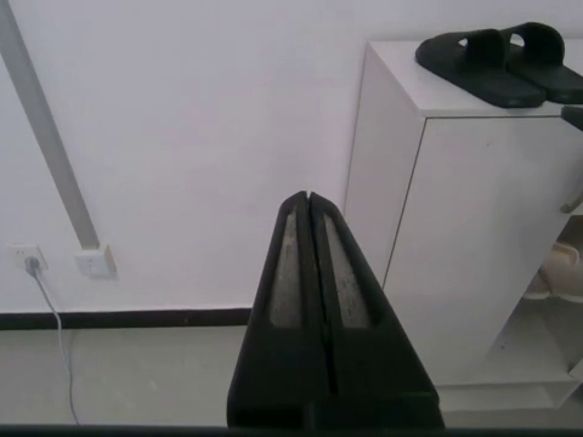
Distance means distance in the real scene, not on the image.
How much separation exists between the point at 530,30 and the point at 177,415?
814mm

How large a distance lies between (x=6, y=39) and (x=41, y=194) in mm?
244

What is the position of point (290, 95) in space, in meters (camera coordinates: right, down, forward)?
(-0.002, -0.182, 0.585)

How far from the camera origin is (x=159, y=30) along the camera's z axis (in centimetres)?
51.5

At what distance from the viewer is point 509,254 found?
502 mm

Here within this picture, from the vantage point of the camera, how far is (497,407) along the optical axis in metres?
0.827

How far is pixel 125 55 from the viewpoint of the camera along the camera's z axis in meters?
0.525

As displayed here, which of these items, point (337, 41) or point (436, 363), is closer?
point (337, 41)

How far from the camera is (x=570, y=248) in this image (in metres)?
0.702

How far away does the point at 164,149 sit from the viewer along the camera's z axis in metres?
0.613

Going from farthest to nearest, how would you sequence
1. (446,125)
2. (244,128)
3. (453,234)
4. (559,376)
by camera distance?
(559,376), (244,128), (453,234), (446,125)

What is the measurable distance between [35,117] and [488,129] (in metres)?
0.581

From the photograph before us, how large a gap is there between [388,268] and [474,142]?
179 millimetres

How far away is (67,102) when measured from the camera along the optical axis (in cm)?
55.3

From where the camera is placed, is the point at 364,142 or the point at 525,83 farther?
the point at 364,142

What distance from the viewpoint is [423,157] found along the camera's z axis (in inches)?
15.50

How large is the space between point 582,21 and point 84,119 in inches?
28.87

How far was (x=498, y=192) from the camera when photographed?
43.5 centimetres

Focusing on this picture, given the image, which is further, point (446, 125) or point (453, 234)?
point (453, 234)

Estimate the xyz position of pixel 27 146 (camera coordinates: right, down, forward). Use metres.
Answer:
(-0.404, -0.111, 0.584)

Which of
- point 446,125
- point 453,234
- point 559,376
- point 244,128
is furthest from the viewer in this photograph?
point 559,376

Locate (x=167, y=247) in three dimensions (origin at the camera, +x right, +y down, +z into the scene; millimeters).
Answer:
(-235, 53, 730)

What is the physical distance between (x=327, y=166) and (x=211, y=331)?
0.457 metres
